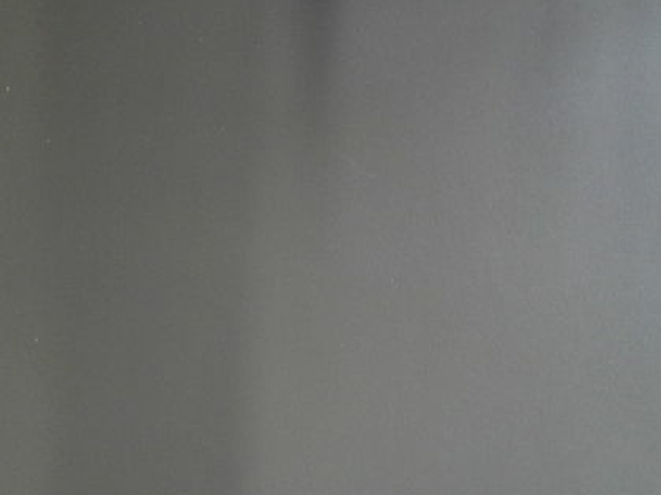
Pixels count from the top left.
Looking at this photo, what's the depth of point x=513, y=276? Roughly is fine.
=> about 35 centimeters
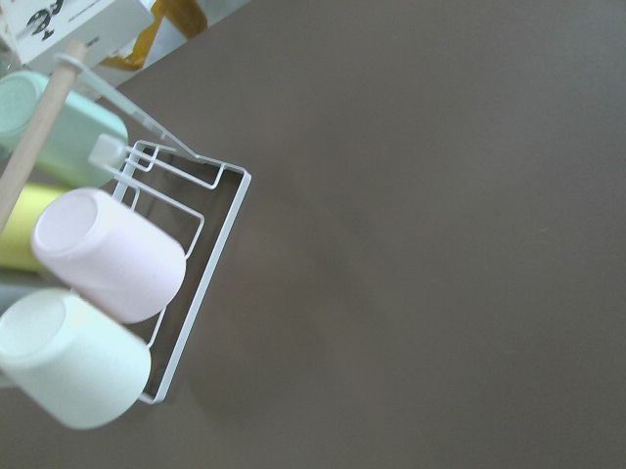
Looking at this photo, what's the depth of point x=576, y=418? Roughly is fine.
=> about 31 centimeters
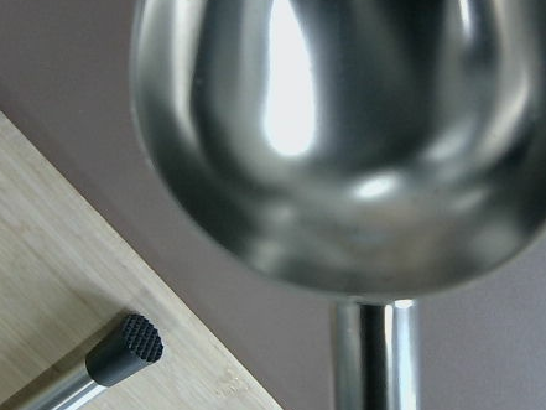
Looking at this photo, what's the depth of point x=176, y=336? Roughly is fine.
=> about 36 centimeters
